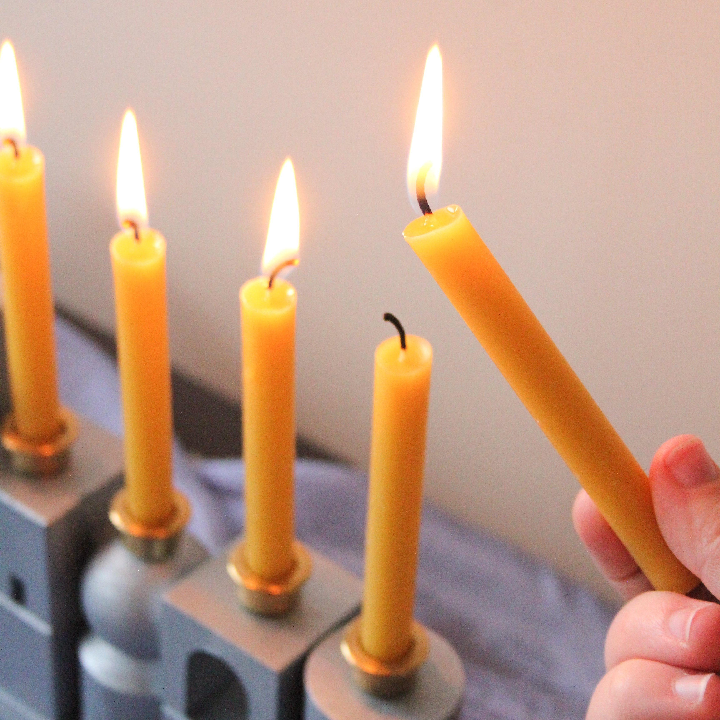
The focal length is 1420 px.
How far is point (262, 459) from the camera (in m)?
0.352
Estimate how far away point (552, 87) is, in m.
0.428
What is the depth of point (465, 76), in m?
0.446
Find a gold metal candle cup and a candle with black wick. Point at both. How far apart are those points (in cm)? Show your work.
Gold metal candle cup: pixel (381, 669), depth ≈ 34.5 cm
Candle with black wick: pixel (533, 364), depth ≈ 25.9 cm
Gap in the image plane ≈ 7.9 cm
Depth gap = 34.5 - 25.9 = 8.6 cm
Distance = sqrt(gap in the image plane^2 + depth gap^2) = sqrt(7.9^2 + 8.6^2) = 11.7 cm
